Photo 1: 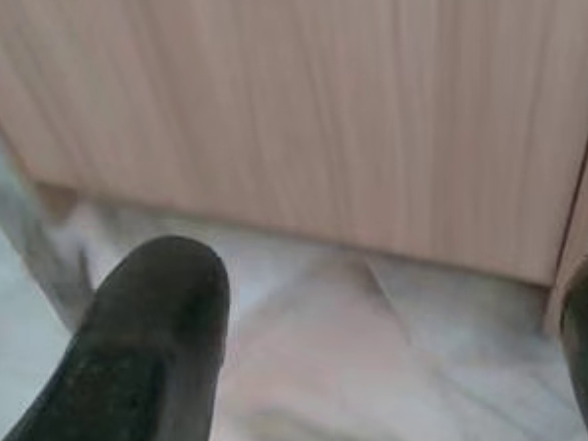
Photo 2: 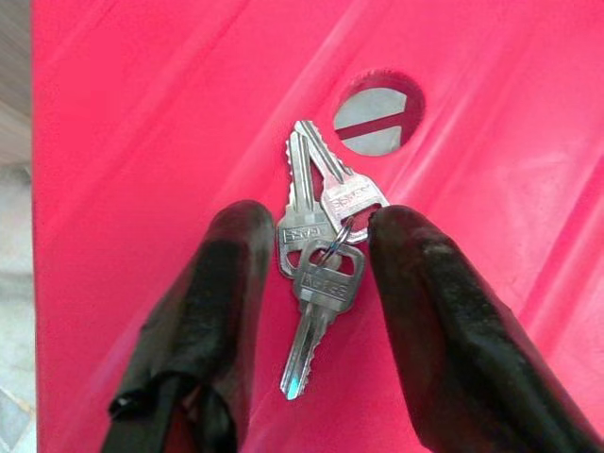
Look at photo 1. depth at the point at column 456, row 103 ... 57.3 cm
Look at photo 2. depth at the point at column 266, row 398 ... 10.0 cm
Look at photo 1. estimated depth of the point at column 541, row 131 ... 56.6 cm
